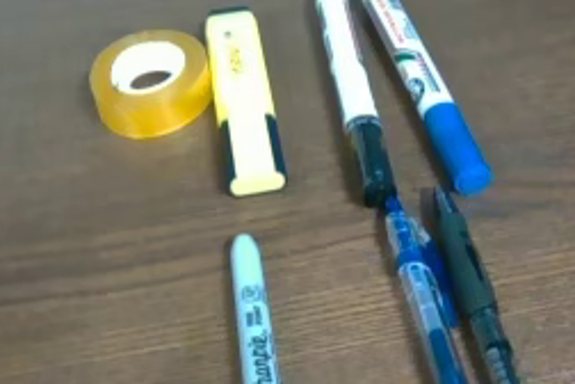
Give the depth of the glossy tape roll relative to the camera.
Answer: roughly 348 mm
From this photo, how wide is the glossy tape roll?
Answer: roughly 53 mm
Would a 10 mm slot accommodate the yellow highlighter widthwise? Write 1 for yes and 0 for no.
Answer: 0
